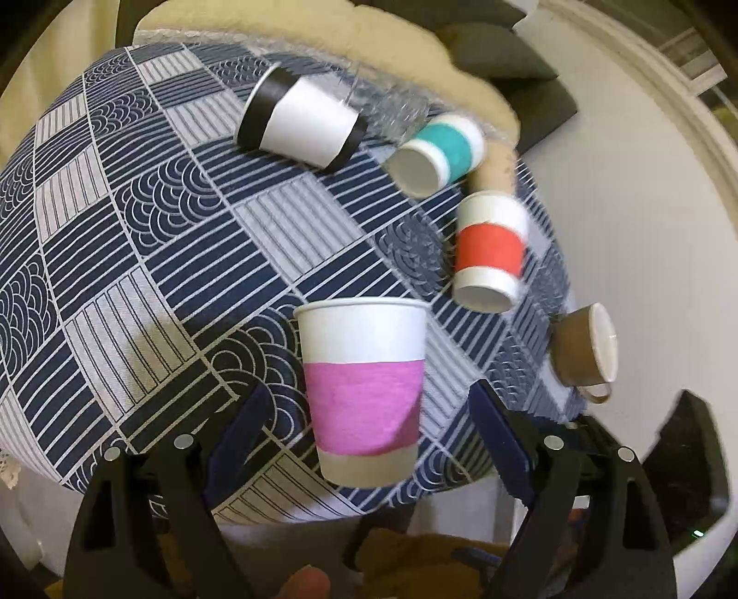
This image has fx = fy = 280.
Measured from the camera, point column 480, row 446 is 0.21 m away.
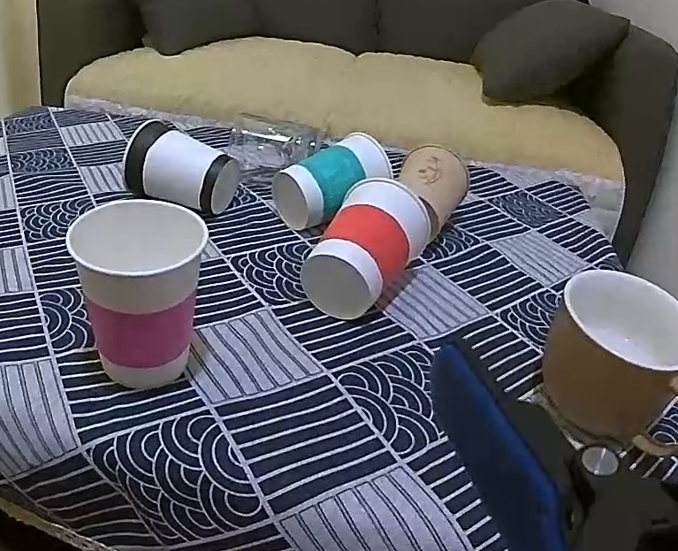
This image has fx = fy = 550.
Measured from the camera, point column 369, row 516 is 0.25 m away.
